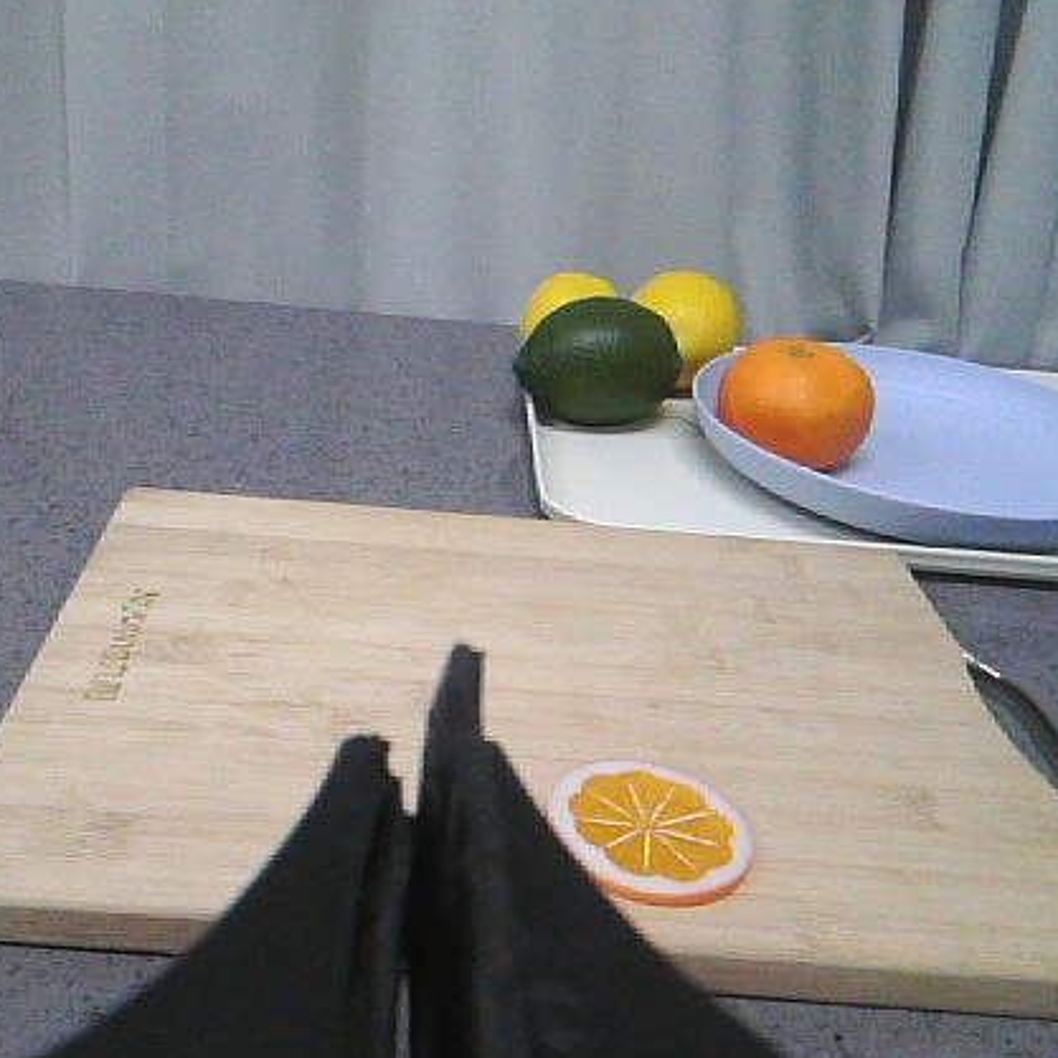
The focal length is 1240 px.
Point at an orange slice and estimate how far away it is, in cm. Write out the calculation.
Position in the image: (660, 841)
Edges: (552, 801), (747, 866)
Size in pixels = √((747 - 552)² + (866 - 801)²) = 206 px
Real size ≈ 5.6 cm
Distance = focal length × real size / size in pixels = 1240 × 5.6 / 206 = 33.7 cm
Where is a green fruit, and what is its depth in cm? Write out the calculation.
Position in the image: (602, 361)
Edges: (516, 361), (681, 361)
Size in pixels = 681 - 516 = 165 px
Real size ≈ 8.6 cm
Distance = focal length × real size / size in pixels = 1240 × 8.6 / 165 = 64.6 cm
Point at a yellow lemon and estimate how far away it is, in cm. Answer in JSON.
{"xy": [698, 303], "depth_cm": 70.5}
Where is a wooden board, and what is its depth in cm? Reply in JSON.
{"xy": [237, 633], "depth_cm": 43.5}
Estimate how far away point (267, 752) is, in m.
0.38
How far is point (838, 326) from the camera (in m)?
0.83
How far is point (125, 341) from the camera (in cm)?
74.0
